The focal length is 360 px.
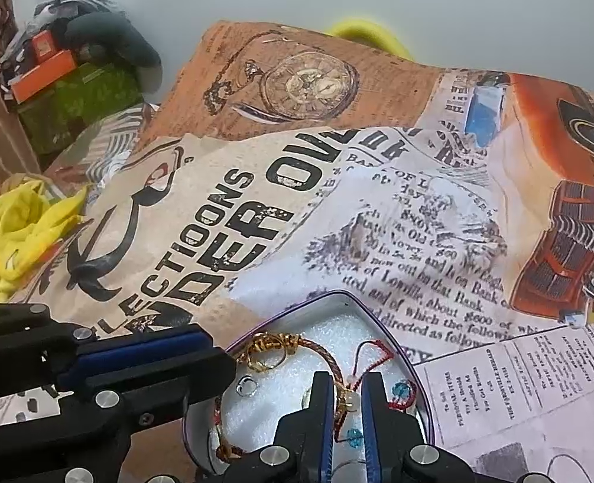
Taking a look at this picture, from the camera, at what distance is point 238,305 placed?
0.186m

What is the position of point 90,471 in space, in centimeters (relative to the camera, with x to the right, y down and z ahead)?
(-4.9, 4.9, 6.1)

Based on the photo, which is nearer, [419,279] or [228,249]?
[419,279]

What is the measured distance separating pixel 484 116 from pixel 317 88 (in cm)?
24.2

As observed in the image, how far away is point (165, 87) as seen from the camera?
1.533 m

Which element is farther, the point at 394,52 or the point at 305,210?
the point at 394,52

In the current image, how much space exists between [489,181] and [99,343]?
1.027 ft

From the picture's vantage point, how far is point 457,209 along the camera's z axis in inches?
9.11

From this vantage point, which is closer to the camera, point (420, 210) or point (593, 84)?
point (420, 210)

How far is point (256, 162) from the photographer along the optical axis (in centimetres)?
28.0

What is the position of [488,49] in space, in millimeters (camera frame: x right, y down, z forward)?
(602, -668, 978)

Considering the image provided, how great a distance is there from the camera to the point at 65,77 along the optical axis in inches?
44.56

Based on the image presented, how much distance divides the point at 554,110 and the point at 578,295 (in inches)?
14.35

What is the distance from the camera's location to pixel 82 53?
1162mm

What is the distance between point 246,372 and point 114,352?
6.8 cm

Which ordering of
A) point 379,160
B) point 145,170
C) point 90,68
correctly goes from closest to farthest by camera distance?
point 379,160 < point 145,170 < point 90,68

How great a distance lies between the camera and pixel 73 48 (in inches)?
44.09

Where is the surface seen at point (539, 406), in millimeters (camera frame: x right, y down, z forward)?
(111, 73, 128)

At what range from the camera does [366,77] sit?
46.5cm

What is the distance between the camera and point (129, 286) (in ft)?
0.746

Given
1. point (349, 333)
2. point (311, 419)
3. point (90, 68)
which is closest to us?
point (311, 419)

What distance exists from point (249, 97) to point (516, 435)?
457 millimetres

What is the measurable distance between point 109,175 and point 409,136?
1.632ft
